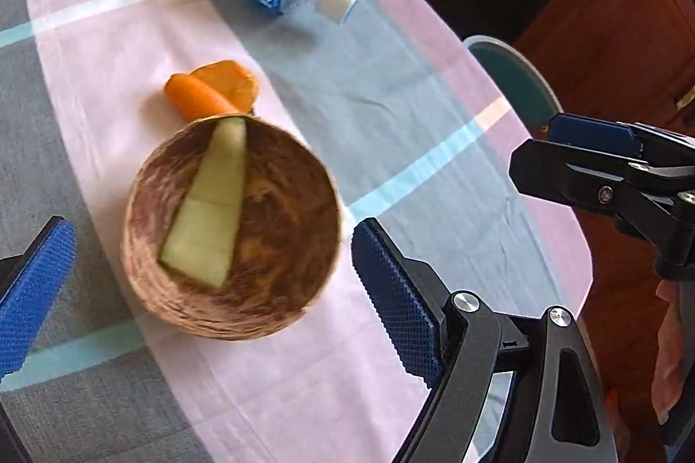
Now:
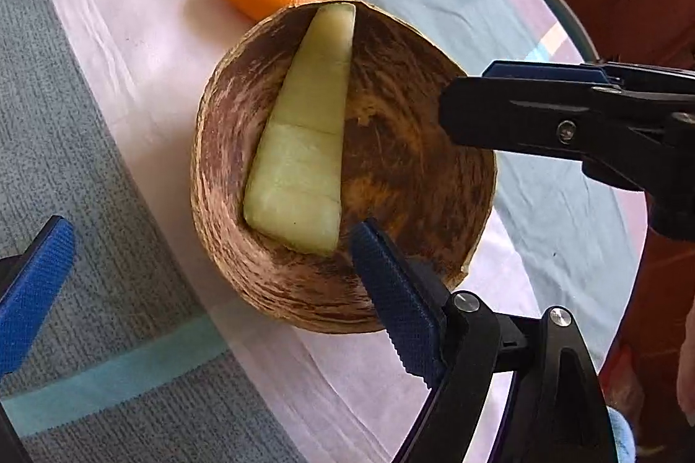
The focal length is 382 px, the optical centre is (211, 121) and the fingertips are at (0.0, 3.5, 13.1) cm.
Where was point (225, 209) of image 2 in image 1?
[148, 252]
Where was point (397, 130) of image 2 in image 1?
[282, 205]
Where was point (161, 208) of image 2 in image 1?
[109, 248]
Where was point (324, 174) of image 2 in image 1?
[221, 234]
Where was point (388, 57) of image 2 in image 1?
[275, 152]
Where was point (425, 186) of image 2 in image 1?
[298, 247]
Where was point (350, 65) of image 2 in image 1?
[247, 160]
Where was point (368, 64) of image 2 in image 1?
[262, 157]
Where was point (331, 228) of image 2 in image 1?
[221, 272]
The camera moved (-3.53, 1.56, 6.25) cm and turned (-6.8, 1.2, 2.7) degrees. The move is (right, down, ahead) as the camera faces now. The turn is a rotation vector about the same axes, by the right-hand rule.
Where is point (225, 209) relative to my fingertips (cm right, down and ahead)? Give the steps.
Same point in image 1: (148, 252)
Lens distortion: small
Corrected for the turn = (148, 252) rotated by (6.8, -1.2, -2.7) degrees = (147, 206)
Disparity in x = 147 - 225 = -78 px
Pixels from centre = 147 - 211 = -64 px
Depth = (focal length * move right - pixels from centre * move ahead) / disparity = (382 * (-3.53) - (-64) * 6.25) / (-78) = (-1348.46 - (-400)) / (-78) = -948.46 / (-78) = 12.2 cm
Right of the camera = (x - centre x) * depth / focal length = (225 - 211) * 12.2 / 382 = 0.4 cm
Down from the camera = (y - centre y) * depth / focal length = (209 - 121) * 12.2 / 382 = 2.8 cm
Offset = (right, down, depth) - fingertips = (0.4, 2.8, 12.2) - (0.0, 3.5, 13.1) = (0.4, -0.7, -0.9) cm
Between the fingers? yes
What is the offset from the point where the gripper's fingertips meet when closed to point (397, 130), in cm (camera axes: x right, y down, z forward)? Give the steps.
Same point in image 1: (282, 205)
Lens distortion: too large to triangulate
Depth by eye ≈ 12.5 cm
Right of the camera ≈ 6.7 cm
Down from the camera ≈ 0.3 cm
Offset = (right, down, depth) - fingertips = (6.7, 0.3, 12.5) - (0.0, 3.5, 13.1) = (6.7, -3.2, -0.6) cm
Between the fingers? no
